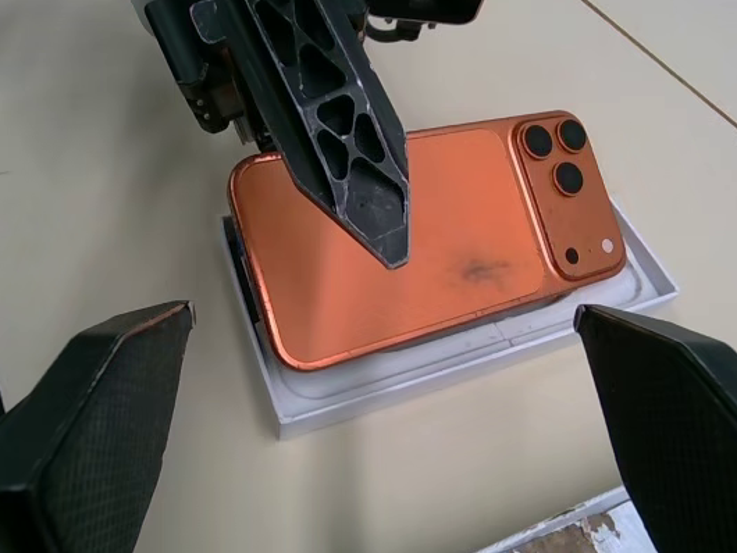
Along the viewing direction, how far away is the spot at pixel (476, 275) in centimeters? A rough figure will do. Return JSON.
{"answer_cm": 22}
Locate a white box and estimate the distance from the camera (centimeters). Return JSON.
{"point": [463, 368], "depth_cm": 23}
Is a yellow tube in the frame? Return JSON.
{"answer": false}
